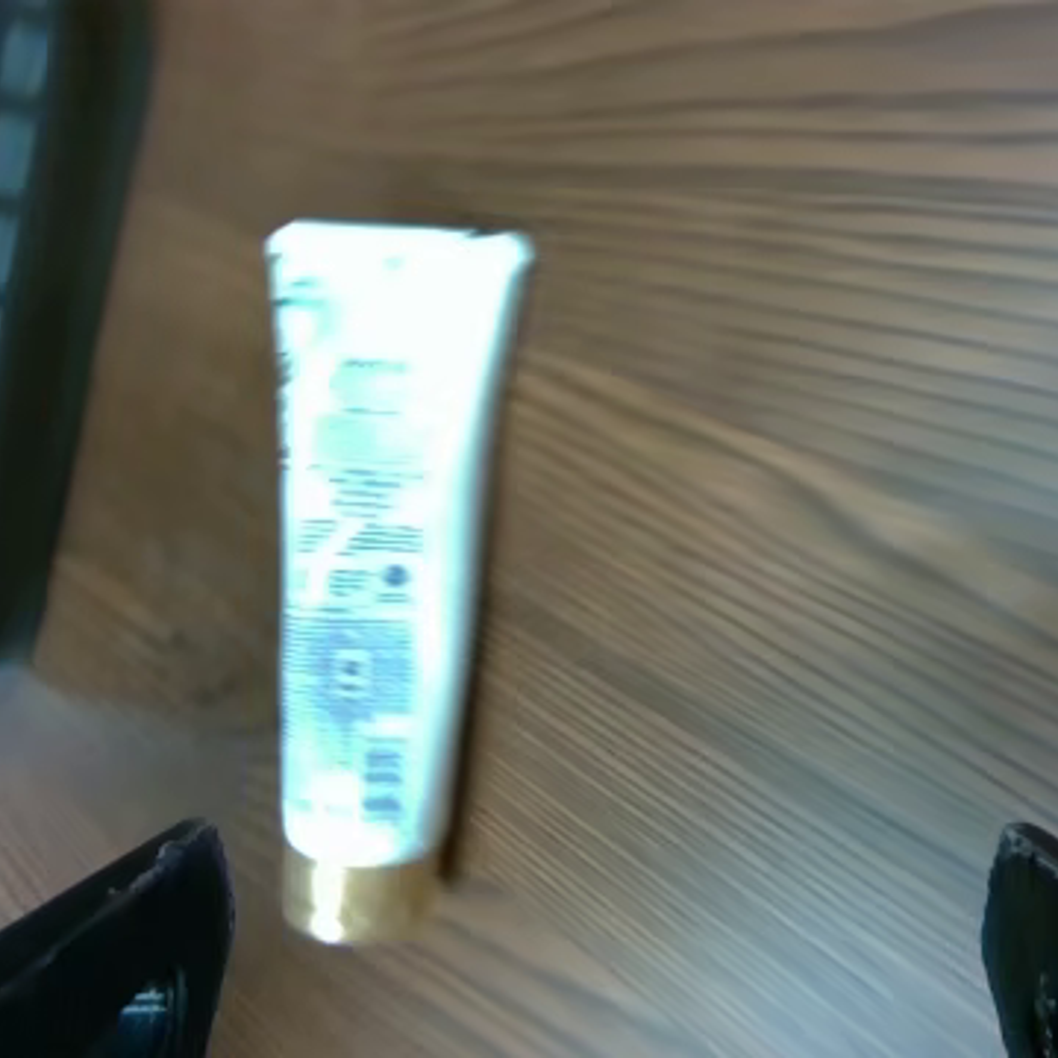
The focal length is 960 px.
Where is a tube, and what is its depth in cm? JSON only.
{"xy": [392, 295], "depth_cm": 28.6}
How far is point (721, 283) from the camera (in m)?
0.25
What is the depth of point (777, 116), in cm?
24.3
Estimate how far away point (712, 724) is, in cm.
26.1
